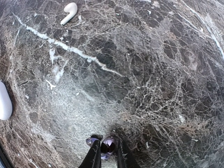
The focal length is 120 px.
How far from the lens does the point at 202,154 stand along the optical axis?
84 millimetres

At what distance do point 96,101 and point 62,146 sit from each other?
68mm

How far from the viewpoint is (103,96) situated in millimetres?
112

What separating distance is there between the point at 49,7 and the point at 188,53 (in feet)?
0.639

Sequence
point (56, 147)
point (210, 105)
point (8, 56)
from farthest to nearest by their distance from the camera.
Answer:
point (8, 56)
point (56, 147)
point (210, 105)

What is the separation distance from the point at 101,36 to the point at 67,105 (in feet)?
0.265

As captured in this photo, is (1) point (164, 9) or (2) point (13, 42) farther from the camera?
(2) point (13, 42)

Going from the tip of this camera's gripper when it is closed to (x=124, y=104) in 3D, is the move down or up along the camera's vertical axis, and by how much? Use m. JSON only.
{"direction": "up", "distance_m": 0.034}

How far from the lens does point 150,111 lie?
0.102 m

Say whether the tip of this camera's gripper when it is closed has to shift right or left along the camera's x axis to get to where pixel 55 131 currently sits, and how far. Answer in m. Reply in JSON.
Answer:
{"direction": "left", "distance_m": 0.060}

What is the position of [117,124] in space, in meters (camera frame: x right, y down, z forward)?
(0.008, 0.037, 0.107)

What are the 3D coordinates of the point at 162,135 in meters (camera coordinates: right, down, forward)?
(0.050, 0.047, 0.097)

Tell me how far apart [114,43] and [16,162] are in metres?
0.242

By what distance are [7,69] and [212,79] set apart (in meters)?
0.284

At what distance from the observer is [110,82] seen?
112mm

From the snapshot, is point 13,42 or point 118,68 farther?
point 13,42

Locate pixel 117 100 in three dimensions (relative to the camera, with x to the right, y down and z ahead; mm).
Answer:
(8, 15, 109)

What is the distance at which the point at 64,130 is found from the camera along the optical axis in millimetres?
118

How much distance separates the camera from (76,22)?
0.418ft

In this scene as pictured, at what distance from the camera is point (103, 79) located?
114 millimetres

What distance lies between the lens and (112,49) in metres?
0.115

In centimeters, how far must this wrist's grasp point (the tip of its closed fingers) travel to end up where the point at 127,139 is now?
2.0

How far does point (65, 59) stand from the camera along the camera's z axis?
12.5 centimetres

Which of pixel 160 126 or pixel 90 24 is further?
pixel 90 24

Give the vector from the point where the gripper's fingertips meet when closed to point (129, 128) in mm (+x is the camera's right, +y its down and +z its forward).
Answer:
(19, -11, 11)

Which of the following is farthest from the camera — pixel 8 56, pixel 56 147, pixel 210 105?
pixel 8 56

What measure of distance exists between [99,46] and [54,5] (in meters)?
0.110
